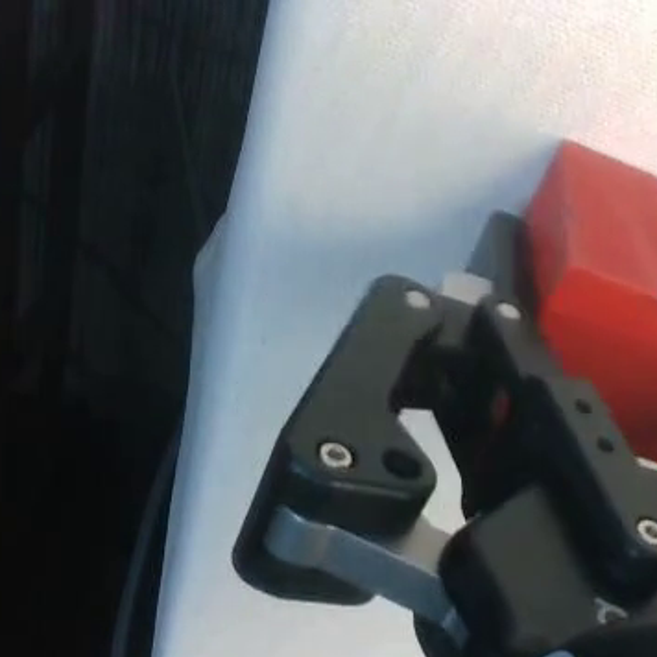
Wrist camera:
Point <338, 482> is 5 in above the table.
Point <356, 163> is 0 in above the table.
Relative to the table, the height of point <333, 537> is 5 in.
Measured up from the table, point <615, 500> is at 5 in.
